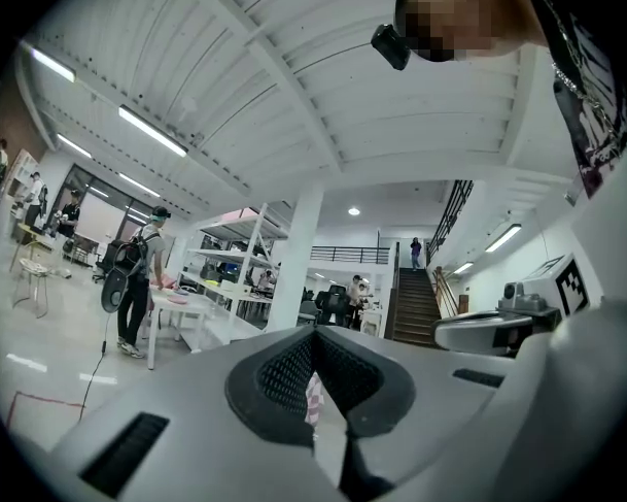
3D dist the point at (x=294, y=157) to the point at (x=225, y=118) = 3ft
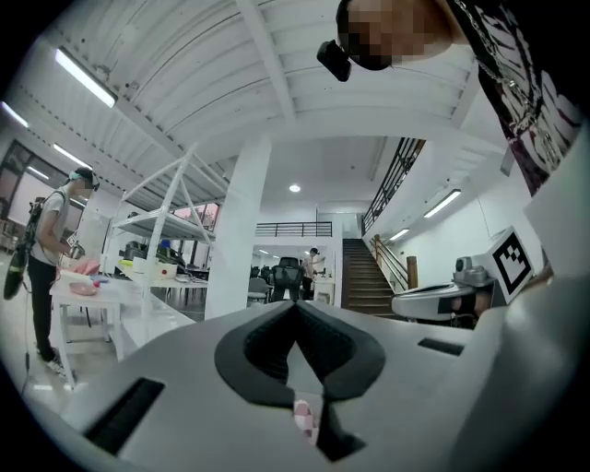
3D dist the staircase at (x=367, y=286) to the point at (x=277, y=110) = 13ft
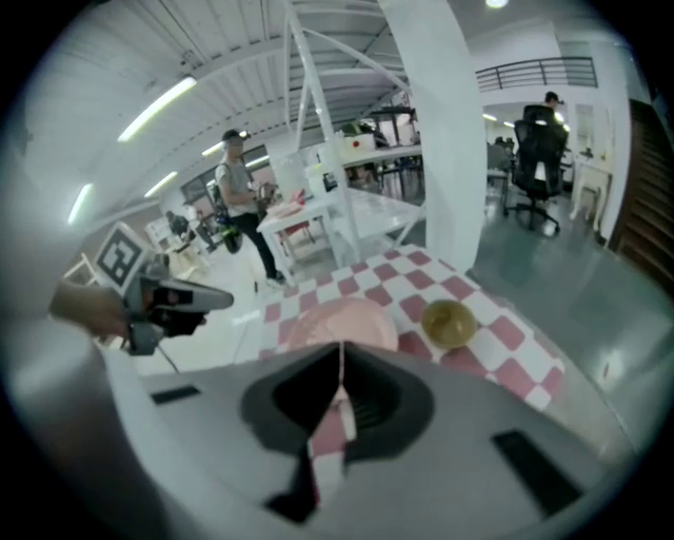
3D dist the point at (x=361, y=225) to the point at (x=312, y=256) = 4ft
